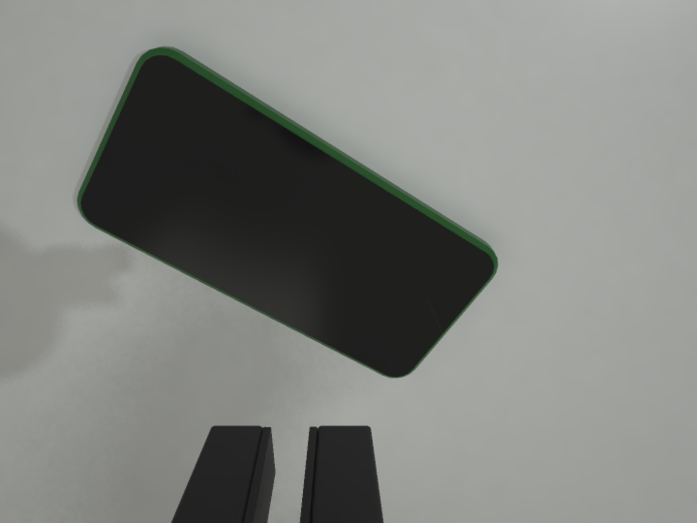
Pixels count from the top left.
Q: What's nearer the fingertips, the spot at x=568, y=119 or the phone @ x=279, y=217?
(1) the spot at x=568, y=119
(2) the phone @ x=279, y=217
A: (2)
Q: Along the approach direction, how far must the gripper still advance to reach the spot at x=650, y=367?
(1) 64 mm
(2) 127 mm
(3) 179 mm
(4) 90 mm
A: (2)
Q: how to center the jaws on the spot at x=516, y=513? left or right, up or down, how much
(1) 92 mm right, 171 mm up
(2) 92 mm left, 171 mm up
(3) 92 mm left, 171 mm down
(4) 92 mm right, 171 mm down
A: (4)
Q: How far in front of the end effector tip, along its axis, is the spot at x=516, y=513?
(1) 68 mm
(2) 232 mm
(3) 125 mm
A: (3)
